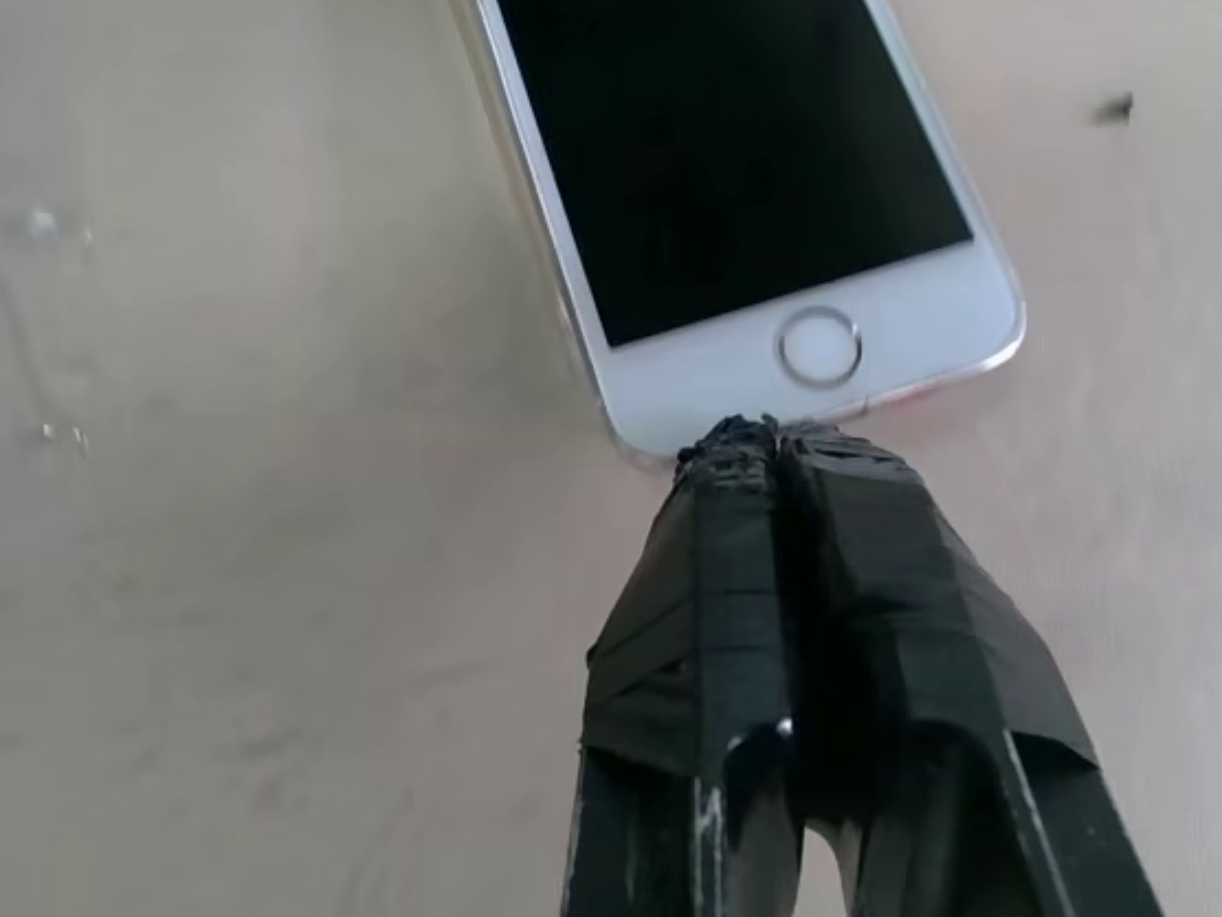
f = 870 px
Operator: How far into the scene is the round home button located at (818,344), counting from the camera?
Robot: 0.118 m.
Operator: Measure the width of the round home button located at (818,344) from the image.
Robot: 0.011 m.
